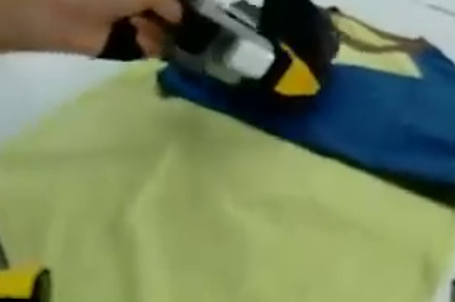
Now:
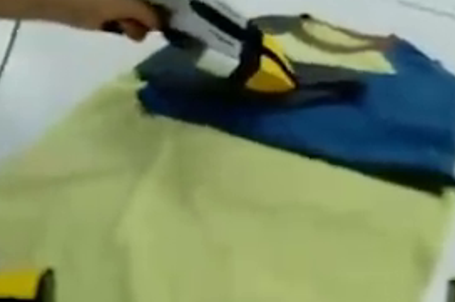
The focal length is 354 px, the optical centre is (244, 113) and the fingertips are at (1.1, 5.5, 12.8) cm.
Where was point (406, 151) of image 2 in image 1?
[424, 160]
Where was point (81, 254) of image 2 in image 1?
[86, 237]
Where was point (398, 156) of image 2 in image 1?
[416, 164]
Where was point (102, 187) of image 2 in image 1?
[113, 169]
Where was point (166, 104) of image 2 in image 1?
[185, 87]
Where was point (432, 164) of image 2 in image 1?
[449, 176]
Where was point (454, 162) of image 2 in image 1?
out of view
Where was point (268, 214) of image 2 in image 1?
[280, 212]
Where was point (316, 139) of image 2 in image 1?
[335, 138]
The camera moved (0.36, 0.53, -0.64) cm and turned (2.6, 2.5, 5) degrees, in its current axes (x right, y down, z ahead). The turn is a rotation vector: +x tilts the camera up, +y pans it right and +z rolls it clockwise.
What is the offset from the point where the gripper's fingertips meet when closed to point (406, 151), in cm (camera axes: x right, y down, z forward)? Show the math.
Same point in image 1: (424, 160)
Lens distortion: too large to triangulate
Depth by eye ≈ 24.6 cm
Right of the camera ≈ 12.2 cm
Down from the camera ≈ 2.9 cm
From the fingertips = (right, down, depth) − fingertips = (12.2, 2.9, 24.6) − (1.1, 5.5, 12.8) = (11.1, -2.6, 11.8) cm
Would the fingertips close on that exact spot? no
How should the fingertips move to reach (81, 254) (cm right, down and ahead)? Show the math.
Same point in image 1: (86, 237)
Lens distortion: too large to triangulate
Depth by eye ≈ 22.0 cm
Right of the camera ≈ -11.7 cm
Down from the camera ≈ 10.2 cm
From the fingertips = (right, down, depth) − fingertips = (-11.7, 10.2, 22.0) − (1.1, 5.5, 12.8) = (-12.8, 4.7, 9.2) cm
Would the fingertips close on that exact spot? no
